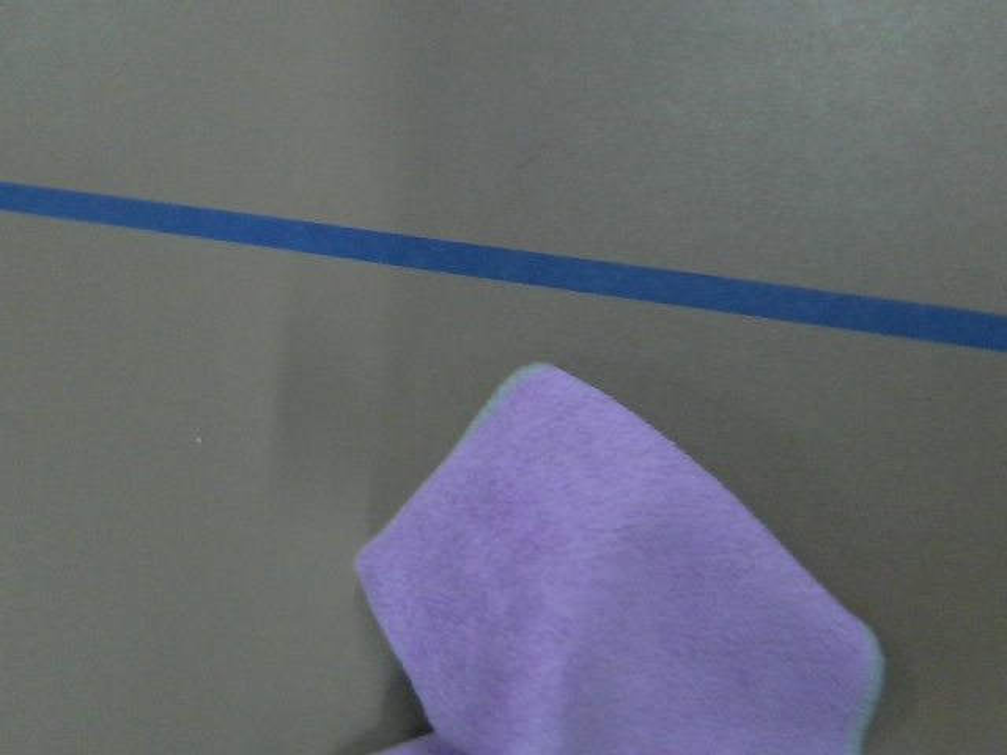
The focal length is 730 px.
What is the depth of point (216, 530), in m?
0.238
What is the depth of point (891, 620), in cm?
20.0
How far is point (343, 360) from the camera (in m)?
0.233
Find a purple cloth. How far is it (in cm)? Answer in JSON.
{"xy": [578, 596], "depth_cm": 17.9}
